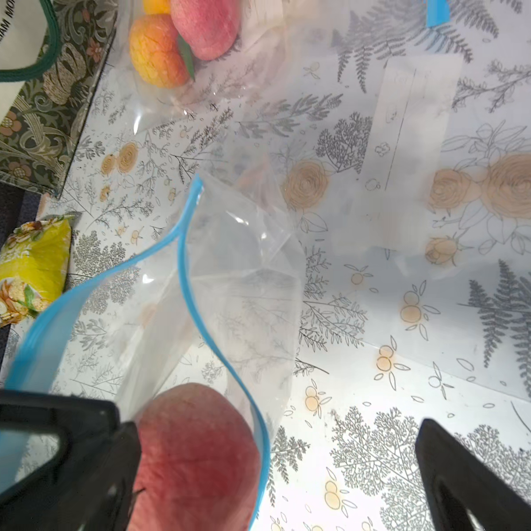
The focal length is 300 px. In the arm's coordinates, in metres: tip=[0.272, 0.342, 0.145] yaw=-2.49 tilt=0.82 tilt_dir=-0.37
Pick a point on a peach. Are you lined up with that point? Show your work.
Peach: pixel (153, 37)
Going straight down, the gripper lands at: (368, 383)
Offset right in the image ≈ -0.180 m
Offset up in the image ≈ 0.302 m
Image right, in the arm's axes = (cos(yaw), sin(yaw)) = (cos(-2.49), sin(-2.49)) = (-0.795, -0.606)
Image up, in the arm's axes = (-sin(yaw), cos(yaw)) = (0.606, -0.795)
Move = offset right · image right + offset up · image up = -0.180 · (-0.795, -0.606) + 0.302 · (0.606, -0.795) = (0.326, -0.131) m
Target = tip + move = (0.272, 0.342) + (0.326, -0.131) = (0.598, 0.211) m
Length of the move = √(0.326² + (-0.131)²) = 0.351 m
Lined up (within 0.02 m)? 0.351 ≥ 0.02, so no
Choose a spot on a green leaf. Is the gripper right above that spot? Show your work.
Green leaf: pixel (186, 52)
Going straight down, the gripper lands at: (368, 383)
Offset right in the image ≈ -0.156 m
Offset up in the image ≈ 0.294 m
Image right, in the arm's axes = (cos(yaw), sin(yaw)) = (cos(-2.49), sin(-2.49)) = (-0.795, -0.606)
Image up, in the arm's axes = (-sin(yaw), cos(yaw)) = (0.606, -0.795)
Move = offset right · image right + offset up · image up = -0.156 · (-0.795, -0.606) + 0.294 · (0.606, -0.795) = (0.302, -0.139) m
Target = tip + move = (0.272, 0.342) + (0.302, -0.139) = (0.574, 0.203) m
Length of the move = √(0.302² + (-0.139)²) = 0.332 m
Lined up (within 0.02 m)? 0.332 ≥ 0.02, so no
